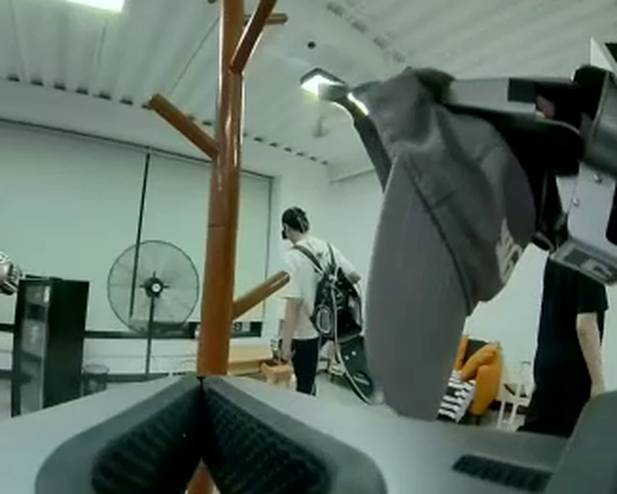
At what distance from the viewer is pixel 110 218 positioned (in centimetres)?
293.4

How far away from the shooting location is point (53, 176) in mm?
2431

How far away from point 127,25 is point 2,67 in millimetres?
1677

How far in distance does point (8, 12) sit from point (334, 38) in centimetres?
271.9

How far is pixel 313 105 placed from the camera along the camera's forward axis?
332.3 cm

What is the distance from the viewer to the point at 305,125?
12.636 feet

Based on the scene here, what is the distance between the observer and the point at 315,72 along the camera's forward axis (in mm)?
2080

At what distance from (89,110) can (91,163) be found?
68.1 cm

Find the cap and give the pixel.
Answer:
(447,231)

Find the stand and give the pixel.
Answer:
[233, 137]

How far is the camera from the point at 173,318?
8.749 feet

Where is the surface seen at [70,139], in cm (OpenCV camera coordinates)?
(-282.9, -139.0, 255.4)

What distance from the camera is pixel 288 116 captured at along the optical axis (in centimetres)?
357.3

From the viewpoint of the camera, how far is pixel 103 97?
259.5cm

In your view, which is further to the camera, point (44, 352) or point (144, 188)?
point (144, 188)

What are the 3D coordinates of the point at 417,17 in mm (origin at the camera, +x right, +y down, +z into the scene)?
(1016, -1792, 2034)

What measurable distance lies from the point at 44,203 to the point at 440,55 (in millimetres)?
4556

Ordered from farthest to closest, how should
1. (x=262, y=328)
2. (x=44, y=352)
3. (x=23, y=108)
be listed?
(x=262, y=328)
(x=23, y=108)
(x=44, y=352)

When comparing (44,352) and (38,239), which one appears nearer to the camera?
(44,352)
